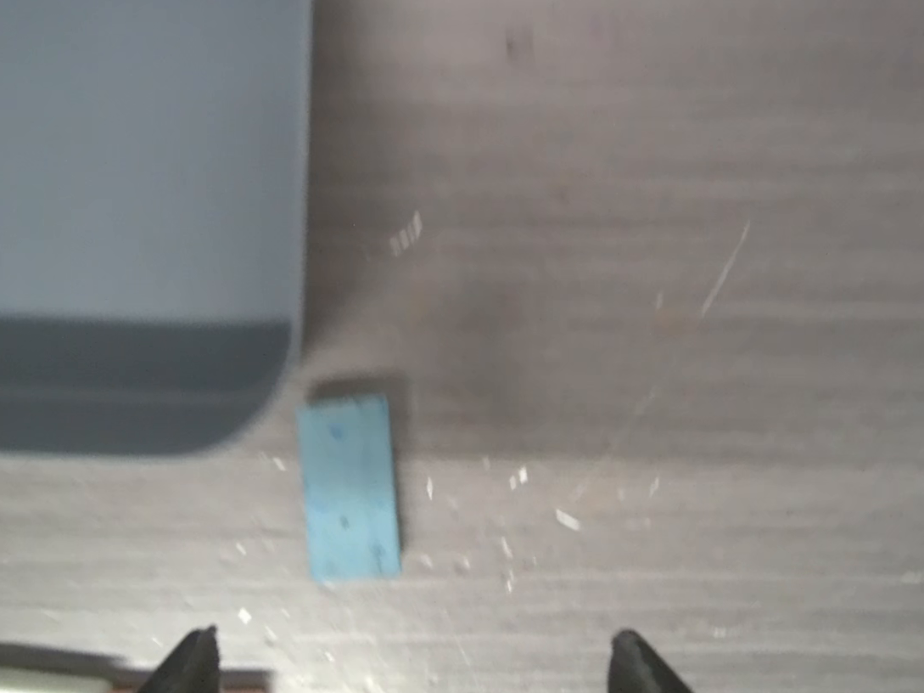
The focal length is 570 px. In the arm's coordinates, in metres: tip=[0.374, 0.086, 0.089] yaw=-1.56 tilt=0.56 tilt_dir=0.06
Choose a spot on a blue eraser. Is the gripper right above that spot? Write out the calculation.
Blue eraser: at (352, 521)
Where the gripper would land: (439, 544)
Error right in the picture ≈ -0.024 m
Error up in the picture ≈ 0.007 m
Picture right, in the arm's axes = (cos(yaw), sin(yaw)) = (cos(-1.56), sin(-1.56)) = (0.011, -1.000)
Picture up, in the arm's axes = (-sin(yaw), cos(yaw)) = (1.000, 0.011)
Move = error right × picture right + error up × picture up = -0.024 × (0.011, -1.000) + 0.007 × (1.000, 0.011) = (0.007, 0.024) m
Goal = tip + move = (0.374, 0.086) + (0.007, 0.024) = (0.381, 0.110) m
Length of the move = √(0.007² + 0.024²) = 0.025 m
Lined up (within 0.02 m)? 0.025 ≥ 0.02, so no
